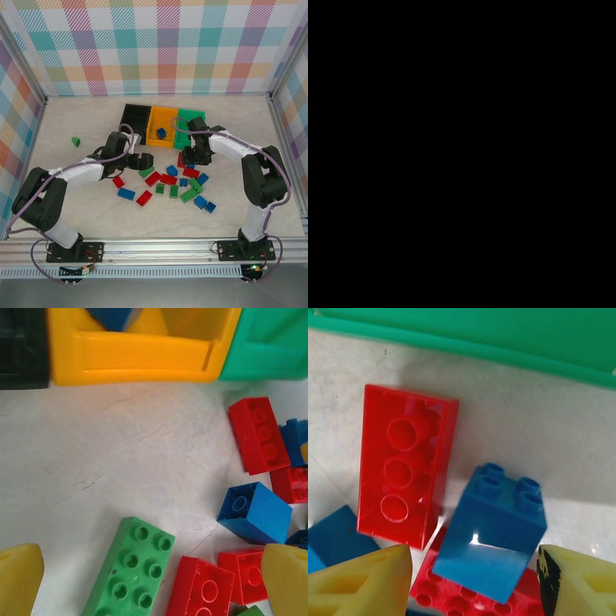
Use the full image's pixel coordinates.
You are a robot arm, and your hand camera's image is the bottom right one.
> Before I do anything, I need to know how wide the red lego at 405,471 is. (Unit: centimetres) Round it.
It's about 4 centimetres across.
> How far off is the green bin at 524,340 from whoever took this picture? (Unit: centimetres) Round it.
Roughly 7 centimetres from the viewpoint.
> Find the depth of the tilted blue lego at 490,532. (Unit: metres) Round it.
0.09 metres.
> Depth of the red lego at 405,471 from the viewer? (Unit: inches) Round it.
The camera is 4 inches from the red lego at 405,471.
